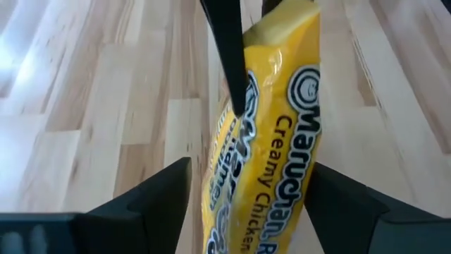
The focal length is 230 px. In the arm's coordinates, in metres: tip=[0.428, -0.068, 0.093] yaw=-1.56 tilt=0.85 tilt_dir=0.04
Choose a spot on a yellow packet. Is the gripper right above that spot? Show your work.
Yellow packet: pixel (263, 147)
Going straight down, the gripper lands at: (248, 168)
Gap right in the picture: about 0.005 m
Gap up in the picture: about -0.002 m
Picture right, in the arm's axes = (cos(yaw), sin(yaw)) = (cos(-1.56), sin(-1.56)) = (0.011, -1.000)
Picture up, in the arm's axes = (-sin(yaw), cos(yaw)) = (1.000, 0.011)
Move = gap right * picture right + gap up * picture up = 0.005 * (0.011, -1.000) + (-0.002) * (1.000, 0.011) = (-0.002, -0.005) m
New position = tip + move = (0.428, -0.068) + (-0.002, -0.005) = (0.426, -0.073) m
Length of the move = sqrt((-0.002)^2 + (-0.005)^2) = 0.005 m
Lined up (within 0.02 m)? 0.005 < 0.02, so yes
